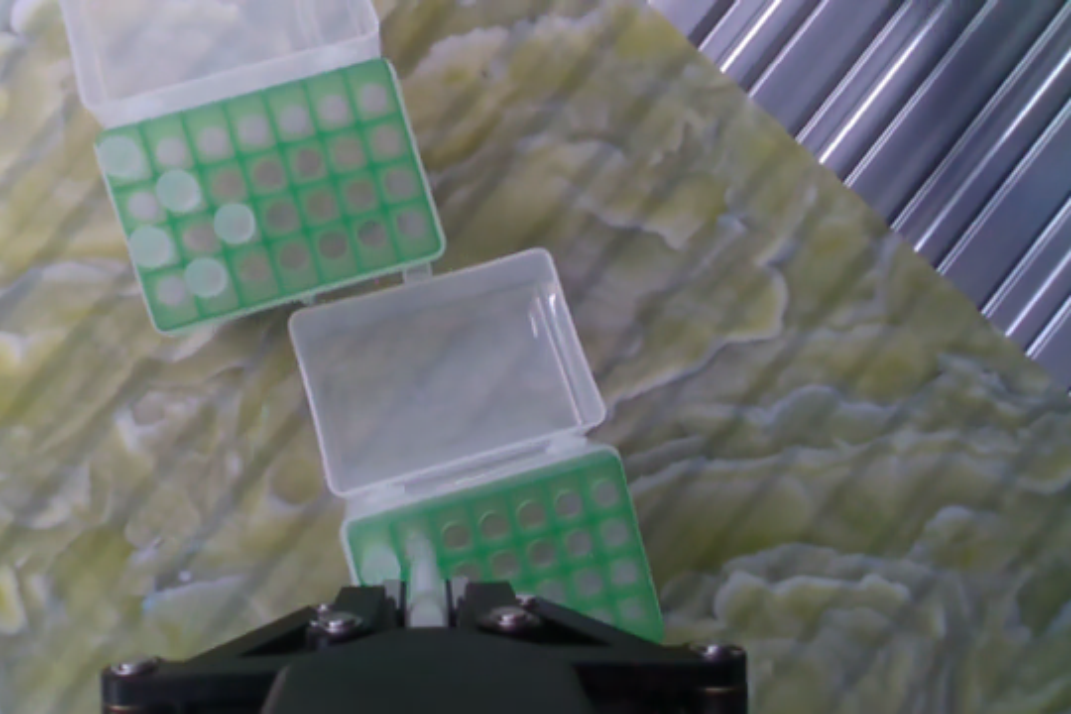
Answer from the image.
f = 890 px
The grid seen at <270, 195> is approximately 3.3 inches in width.
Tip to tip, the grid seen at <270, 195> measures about 4.7 inches.
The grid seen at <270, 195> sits 14.2 inches from the camera.
